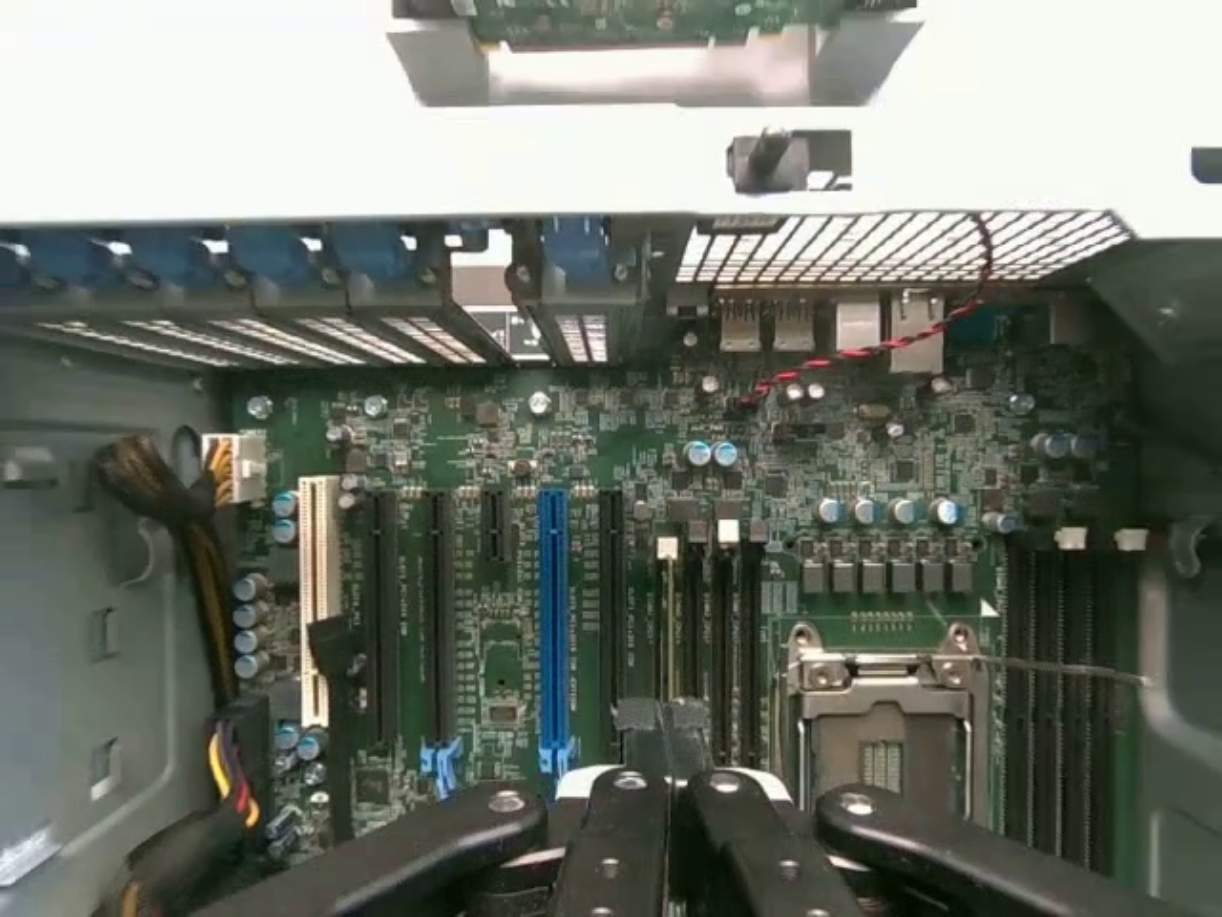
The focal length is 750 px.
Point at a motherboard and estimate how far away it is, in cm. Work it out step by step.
Location: (871, 562)
Opposite edges: (238, 579), (1117, 592)
Apparent span = √((1117 − 238)² + (592 − 579)²) = 879 px
Real span ≈ 31.1 cm
Depth = focal length × real span / apparent span = 750 × 31.1 / 879 = 26.5 cm
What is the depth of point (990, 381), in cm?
26.5
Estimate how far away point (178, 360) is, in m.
0.234
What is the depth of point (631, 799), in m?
0.102
